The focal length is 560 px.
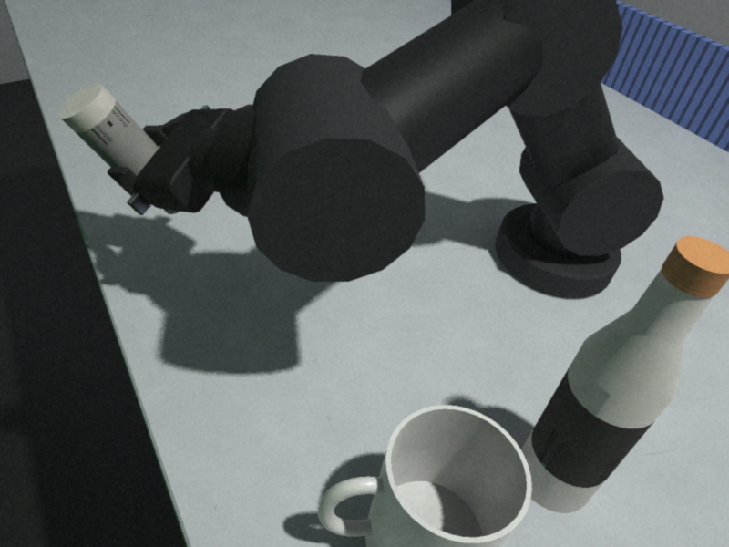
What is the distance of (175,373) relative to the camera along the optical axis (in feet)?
1.543

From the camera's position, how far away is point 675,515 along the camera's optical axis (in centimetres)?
42.9

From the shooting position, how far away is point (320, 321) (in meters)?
0.535

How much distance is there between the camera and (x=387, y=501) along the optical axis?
32.3cm

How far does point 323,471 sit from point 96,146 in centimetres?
31.8

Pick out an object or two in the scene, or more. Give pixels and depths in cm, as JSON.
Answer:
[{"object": "mug", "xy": [439, 484], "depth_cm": 41.9}, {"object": "bottle", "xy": [108, 129], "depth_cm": 44.7}]

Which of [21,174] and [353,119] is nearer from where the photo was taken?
[353,119]

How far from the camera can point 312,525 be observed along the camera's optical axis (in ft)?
1.279

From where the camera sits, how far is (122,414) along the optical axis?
141.9 cm

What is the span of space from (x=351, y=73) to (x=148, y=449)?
4.132 ft

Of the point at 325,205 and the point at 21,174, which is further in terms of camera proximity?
the point at 21,174

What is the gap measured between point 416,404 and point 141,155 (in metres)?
0.317

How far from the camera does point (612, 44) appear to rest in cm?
42.3

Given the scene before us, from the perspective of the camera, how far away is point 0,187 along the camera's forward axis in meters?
2.043

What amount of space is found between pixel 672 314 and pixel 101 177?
62.0 cm

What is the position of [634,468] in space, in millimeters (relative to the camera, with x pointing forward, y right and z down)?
(456, 222, 160)

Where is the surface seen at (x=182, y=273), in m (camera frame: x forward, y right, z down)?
(0.561, -0.184, 0.000)

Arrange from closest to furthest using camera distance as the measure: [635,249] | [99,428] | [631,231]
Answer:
[631,231] → [635,249] → [99,428]
